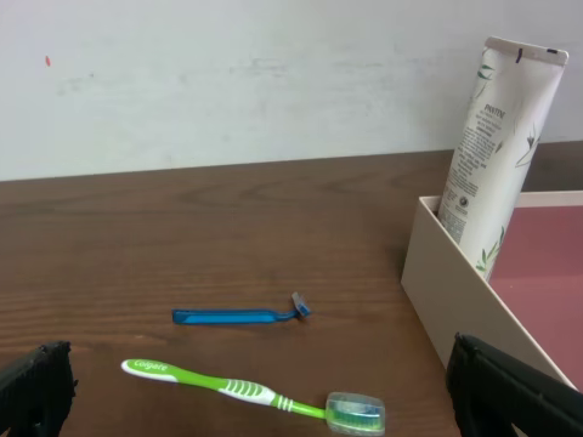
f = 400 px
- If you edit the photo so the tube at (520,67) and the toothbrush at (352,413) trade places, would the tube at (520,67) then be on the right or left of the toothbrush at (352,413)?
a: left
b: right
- a: left
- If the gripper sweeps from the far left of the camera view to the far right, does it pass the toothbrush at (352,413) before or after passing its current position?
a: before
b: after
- b: after
